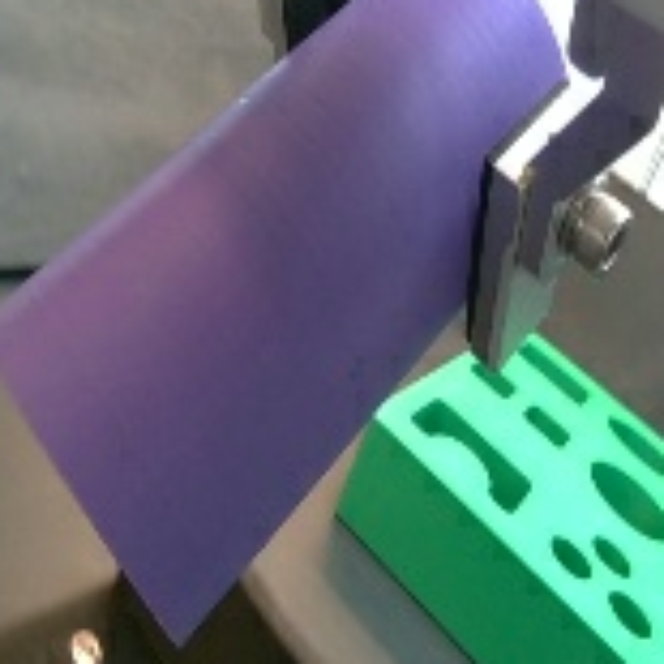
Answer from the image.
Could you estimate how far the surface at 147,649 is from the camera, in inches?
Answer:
9.3 inches
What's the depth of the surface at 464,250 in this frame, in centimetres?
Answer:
12.0 centimetres
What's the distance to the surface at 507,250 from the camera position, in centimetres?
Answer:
11.3 centimetres
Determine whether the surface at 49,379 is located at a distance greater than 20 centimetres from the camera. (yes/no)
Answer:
no
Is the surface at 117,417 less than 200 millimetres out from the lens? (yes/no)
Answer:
yes
